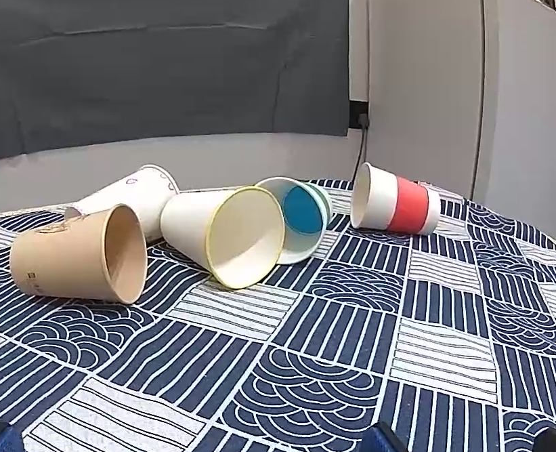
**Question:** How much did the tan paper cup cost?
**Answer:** Can't tell from the photo.

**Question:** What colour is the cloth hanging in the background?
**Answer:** The hanging cloth is dark grey.

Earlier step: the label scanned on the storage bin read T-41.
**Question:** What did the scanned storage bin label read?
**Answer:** It read T-41.

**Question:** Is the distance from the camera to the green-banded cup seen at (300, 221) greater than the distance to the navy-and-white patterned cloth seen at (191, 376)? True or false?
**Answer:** True

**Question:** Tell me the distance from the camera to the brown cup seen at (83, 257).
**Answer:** 23.9 cm

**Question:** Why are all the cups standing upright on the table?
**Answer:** They aren't upright; the cups are lying on their sides.

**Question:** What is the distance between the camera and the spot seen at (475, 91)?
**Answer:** 86.4 cm

